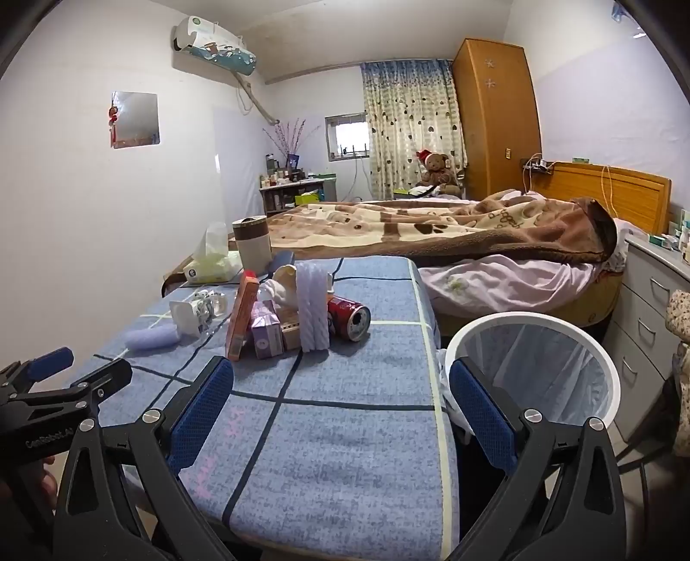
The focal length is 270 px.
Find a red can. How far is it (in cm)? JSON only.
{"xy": [348, 318], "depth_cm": 32.4}
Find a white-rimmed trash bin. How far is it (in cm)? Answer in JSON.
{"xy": [552, 369], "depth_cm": 29.0}
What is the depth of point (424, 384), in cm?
25.5
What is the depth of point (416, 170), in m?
2.55
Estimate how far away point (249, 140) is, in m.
2.29
